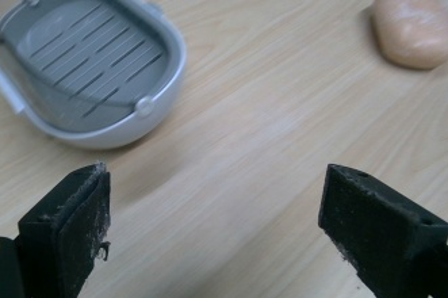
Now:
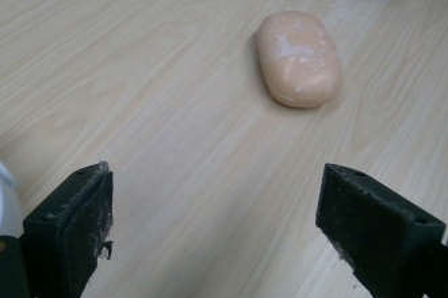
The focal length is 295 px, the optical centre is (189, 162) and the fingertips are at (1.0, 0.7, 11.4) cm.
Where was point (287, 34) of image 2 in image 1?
[409, 1]
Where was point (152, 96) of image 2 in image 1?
[272, 39]
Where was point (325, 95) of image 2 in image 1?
[443, 54]
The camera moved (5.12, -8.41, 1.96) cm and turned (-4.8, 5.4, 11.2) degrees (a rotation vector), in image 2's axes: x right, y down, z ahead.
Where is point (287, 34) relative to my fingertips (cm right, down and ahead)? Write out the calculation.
Match in image 1: (409, 1)
Lens distortion: small
Without the rotation = (409, 1) rotated by (4.8, -5.4, -11.2) degrees = (343, -59)
Parallax in y = -59 - 34 = -93 px
Pixels from centre = -59 - 162 = -221 px
Depth = (focal length * move down - pixels from centre * move ahead) / parallax = (295 * (-8.41) - (-221) * 1.96) / (-93) = (-2480.95 - (-433.16)) / (-93) = -2047.79 / (-93) = 22.0 cm
Right of the camera = (x - centre x) * depth / focal length = (287 - 189) * 22.0 / 295 = 7.3 cm
Down from the camera = (y - centre y) * depth / focal length = (34 - 162) * 22.0 / 295 = -9.5 cm
Offset = (right, down, depth) - fingertips = (7.3, -9.5, 22.0) - (1.0, 0.7, 11.4) = (6.3, -10.2, 10.6) cm
Would the fingertips close on that exact spot? no
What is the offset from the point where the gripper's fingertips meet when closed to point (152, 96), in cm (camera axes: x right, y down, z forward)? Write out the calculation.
Match in image 1: (272, 39)
Lens distortion: small
Without the rotation = (272, 39) rotated by (4.8, -5.4, -11.2) degrees = (217, 0)
Parallax in y = 0 - 96 = -96 px
Pixels from centre = 0 - 162 = -162 px
Depth = (focal length * move down - pixels from centre * move ahead) / parallax = (295 * (-8.41) - (-162) * 1.96) / (-96) = (-2480.95 - (-317.52)) / (-96) = -2163.43 / (-96) = 22.5 cm
Right of the camera = (x - centre x) * depth / focal length = (152 - 189) * 22.5 / 295 = -2.8 cm
Down from the camera = (y - centre y) * depth / focal length = (96 - 162) * 22.5 / 295 = -5.0 cm
Offset = (right, down, depth) - fingertips = (-2.8, -5.0, 22.5) - (1.0, 0.7, 11.4) = (-3.8, -5.7, 11.1) cm
Would the fingertips close on that exact spot? no
